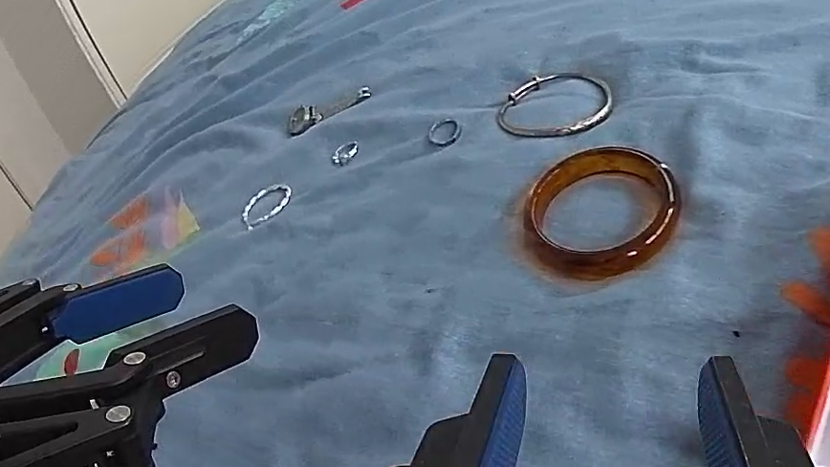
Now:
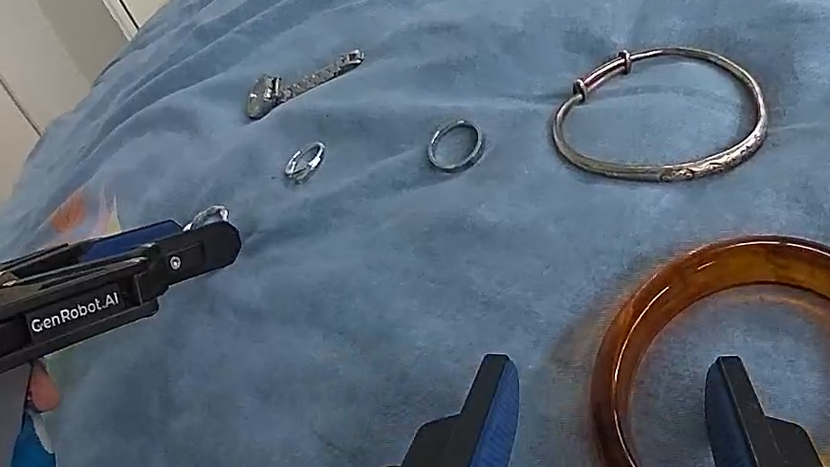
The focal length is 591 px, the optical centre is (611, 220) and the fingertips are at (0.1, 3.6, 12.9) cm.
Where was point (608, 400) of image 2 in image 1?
[530, 218]
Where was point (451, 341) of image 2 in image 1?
[450, 213]
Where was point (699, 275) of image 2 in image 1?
[571, 167]
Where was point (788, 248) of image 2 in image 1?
[611, 151]
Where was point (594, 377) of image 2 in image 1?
[524, 215]
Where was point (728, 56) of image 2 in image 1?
[592, 74]
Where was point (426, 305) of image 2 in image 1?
[435, 202]
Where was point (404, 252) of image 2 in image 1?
[420, 180]
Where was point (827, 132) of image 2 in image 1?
[640, 104]
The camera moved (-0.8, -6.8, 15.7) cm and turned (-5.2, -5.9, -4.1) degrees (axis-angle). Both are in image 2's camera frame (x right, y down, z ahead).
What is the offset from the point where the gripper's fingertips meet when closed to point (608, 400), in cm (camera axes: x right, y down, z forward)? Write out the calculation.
Same point in image 1: (530, 218)
Lens distortion: small
With the camera's turn undone = (530, 218) rotated by (5.2, 5.9, 4.1) degrees = (593, 161)
Disparity in y = 161 - 400 = -239 px
Pixels from centre = 161 - 220 = -59 px
Depth = (focal length * move down - pixels from centre * move ahead) / disparity = (591 * (-6.8) - (-59) * 15.7) / (-239) = (-4018.8 - (-926.3)) / (-239) = -3092.5 / (-239) = 12.9 cm
Right of the camera = (x - centre x) * depth / focal length = (608 - 611) * 12.9 / 591 = -0.1 cm
Down from the camera = (y - centre y) * depth / focal length = (400 - 220) * 12.9 / 591 = 3.9 cm
From the fingertips = (right, down, depth) - fingertips = (-0.1, 3.9, 12.9) - (0.1, 3.6, 12.9) = (-0.2, 0.3, 0.0) cm
Between the fingers? yes
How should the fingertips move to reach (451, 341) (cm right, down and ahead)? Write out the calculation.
Same point in image 1: (450, 213)
Lens distortion: small
With the camera's turn undone = (450, 213) rotated by (5.2, 5.9, 4.1) degrees = (516, 151)
Disparity in y = 151 - 341 = -190 px
Pixels from centre = 151 - 220 = -69 px
Depth = (focal length * move down - pixels from centre * move ahead) / disparity = (591 * (-6.8) - (-69) * 15.7) / (-190) = (-4018.8 - (-1083.3)) / (-190) = -2935.5 / (-190) = 15.4 cm
Right of the camera: about -4.4 cm
Down from the camera: about 3.3 cm
From the fingertips = (right, down, depth) - fingertips = (-4.4, 3.3, 15.4) - (0.1, 3.6, 12.9) = (-4.5, -0.3, 2.5) cm
Between the fingers? no
